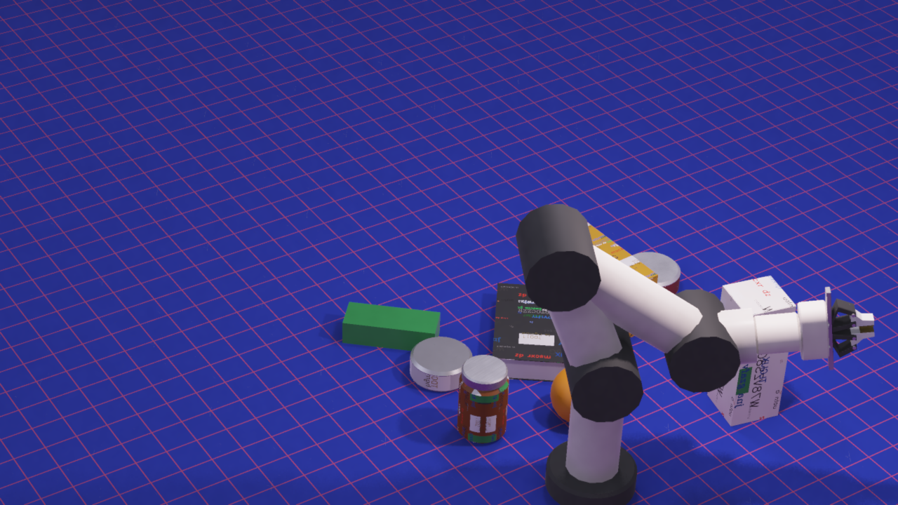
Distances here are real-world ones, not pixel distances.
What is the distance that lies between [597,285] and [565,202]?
78.5cm

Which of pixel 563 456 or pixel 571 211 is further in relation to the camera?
pixel 563 456

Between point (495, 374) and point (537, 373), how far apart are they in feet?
0.55

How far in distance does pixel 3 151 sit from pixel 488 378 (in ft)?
3.33

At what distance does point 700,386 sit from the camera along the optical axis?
2422 millimetres

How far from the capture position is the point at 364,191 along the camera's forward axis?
10.062ft

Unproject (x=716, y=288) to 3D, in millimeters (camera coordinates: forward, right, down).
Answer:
(2889, 392, 53)

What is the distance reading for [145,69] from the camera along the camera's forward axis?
131.82 inches

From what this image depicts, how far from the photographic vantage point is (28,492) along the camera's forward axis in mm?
2489

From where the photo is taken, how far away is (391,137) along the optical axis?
3.20m

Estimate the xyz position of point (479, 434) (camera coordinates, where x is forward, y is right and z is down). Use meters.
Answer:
(2.576, 0.040, 0.238)

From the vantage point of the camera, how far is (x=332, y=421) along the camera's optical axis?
8.590 ft

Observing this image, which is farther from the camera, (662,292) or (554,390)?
(554,390)

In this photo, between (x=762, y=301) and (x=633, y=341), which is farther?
(x=633, y=341)

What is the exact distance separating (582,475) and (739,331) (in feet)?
0.90

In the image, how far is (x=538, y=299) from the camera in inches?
90.13

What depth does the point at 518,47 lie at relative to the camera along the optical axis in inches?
135.91
